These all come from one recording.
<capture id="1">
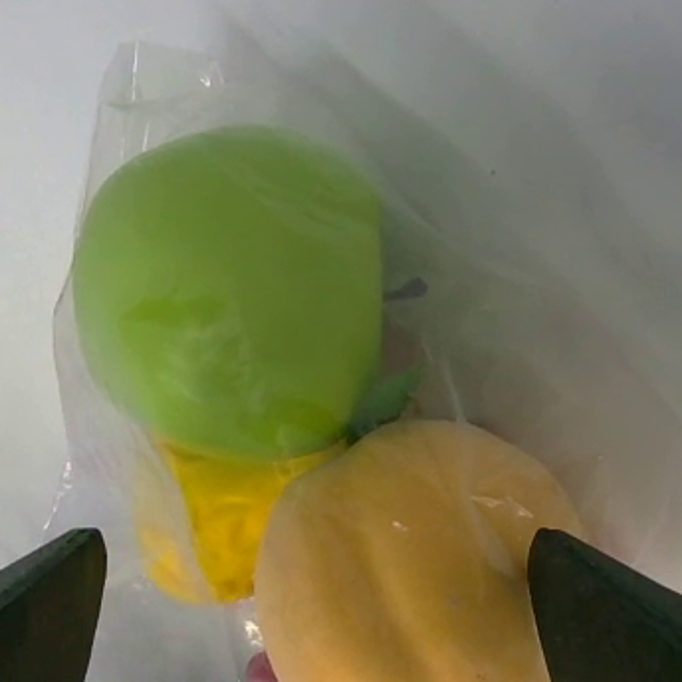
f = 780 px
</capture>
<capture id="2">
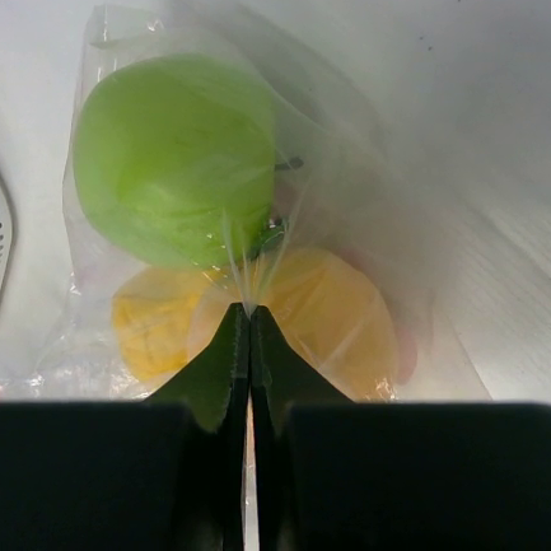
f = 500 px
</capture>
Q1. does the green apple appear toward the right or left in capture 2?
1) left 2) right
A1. 1

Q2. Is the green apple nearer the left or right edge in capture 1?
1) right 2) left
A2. 2

